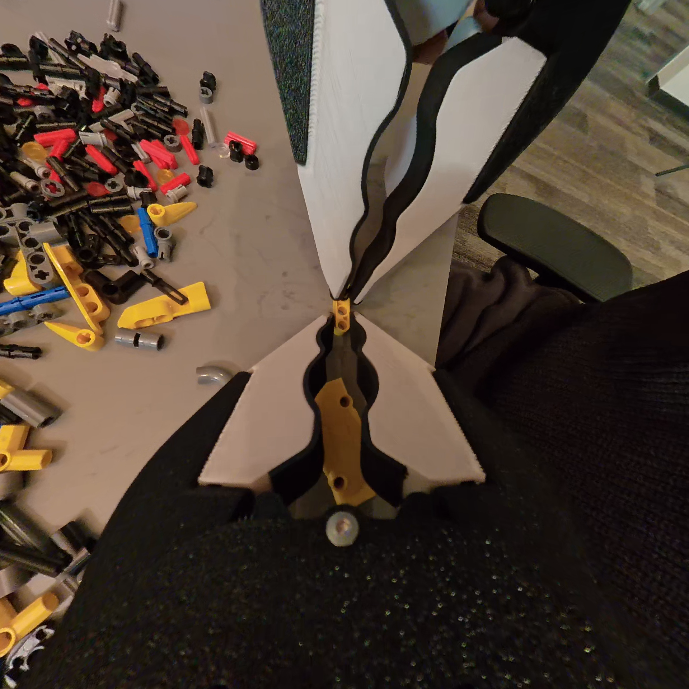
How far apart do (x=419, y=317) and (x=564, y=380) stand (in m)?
0.121

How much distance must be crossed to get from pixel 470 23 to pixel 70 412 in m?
0.195

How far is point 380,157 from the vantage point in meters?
0.197

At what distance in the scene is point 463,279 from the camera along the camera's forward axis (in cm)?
34.1

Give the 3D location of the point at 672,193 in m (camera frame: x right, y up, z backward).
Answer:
(1.971, 0.910, -1.738)

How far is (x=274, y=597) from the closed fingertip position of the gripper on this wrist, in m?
0.121

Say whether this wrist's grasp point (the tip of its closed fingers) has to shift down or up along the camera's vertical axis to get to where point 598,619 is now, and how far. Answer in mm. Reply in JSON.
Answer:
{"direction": "down", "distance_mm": 57}

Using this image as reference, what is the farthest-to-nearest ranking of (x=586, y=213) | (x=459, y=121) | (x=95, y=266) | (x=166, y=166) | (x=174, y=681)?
(x=586, y=213) > (x=166, y=166) > (x=95, y=266) > (x=459, y=121) > (x=174, y=681)

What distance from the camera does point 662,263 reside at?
1.542 metres

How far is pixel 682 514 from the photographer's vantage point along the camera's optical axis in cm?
12.9

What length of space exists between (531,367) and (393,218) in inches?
7.46

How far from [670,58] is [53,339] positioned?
3987 mm

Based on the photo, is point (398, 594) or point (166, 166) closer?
point (398, 594)

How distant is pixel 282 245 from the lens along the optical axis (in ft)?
0.526

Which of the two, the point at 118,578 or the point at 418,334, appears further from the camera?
the point at 418,334

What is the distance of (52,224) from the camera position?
118 millimetres

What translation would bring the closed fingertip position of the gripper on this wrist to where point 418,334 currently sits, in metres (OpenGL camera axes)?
(0.043, -0.008, -0.017)

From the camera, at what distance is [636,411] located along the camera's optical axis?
0.163 meters

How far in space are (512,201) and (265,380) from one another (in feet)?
1.289

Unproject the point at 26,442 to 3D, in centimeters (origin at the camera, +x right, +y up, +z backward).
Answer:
(-12.2, -3.7, -11.1)

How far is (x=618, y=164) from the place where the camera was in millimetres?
1650

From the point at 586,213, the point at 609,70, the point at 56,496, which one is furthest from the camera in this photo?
the point at 609,70

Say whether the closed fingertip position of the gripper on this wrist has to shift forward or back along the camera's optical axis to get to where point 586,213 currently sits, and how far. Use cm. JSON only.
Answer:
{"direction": "forward", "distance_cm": 131.1}

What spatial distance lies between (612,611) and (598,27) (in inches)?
8.51

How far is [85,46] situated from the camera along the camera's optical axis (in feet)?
0.493

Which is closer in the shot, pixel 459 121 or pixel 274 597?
pixel 274 597

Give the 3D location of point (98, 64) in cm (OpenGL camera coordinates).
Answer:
(-12.9, 14.6, -15.1)
